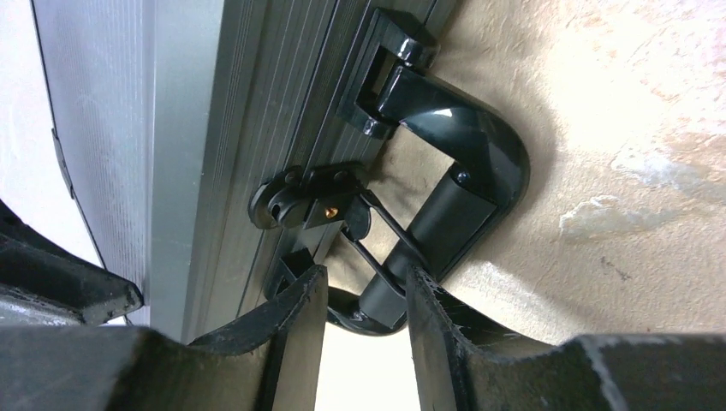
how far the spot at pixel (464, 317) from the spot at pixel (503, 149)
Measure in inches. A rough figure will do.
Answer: Approx. 2 inches
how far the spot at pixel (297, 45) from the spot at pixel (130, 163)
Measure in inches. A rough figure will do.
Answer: Approx. 3 inches
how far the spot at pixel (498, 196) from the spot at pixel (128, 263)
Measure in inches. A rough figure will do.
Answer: Approx. 7 inches
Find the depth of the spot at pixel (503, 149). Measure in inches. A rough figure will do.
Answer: Approx. 5 inches
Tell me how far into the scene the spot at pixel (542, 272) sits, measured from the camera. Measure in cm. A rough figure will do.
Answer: Approx. 14 centimeters
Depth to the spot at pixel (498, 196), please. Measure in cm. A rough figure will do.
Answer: Approx. 12 centimeters
